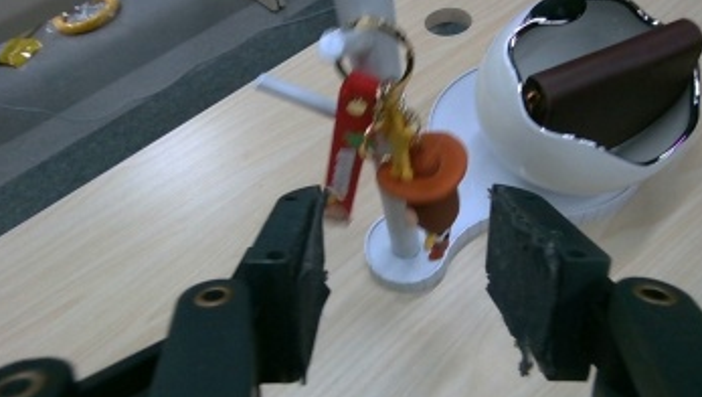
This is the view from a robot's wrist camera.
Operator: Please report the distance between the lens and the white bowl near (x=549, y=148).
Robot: 243 mm
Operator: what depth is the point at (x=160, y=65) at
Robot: 1660 mm
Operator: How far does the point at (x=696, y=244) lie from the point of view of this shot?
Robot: 275 mm
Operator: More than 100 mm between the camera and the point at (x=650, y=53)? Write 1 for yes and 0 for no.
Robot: 1
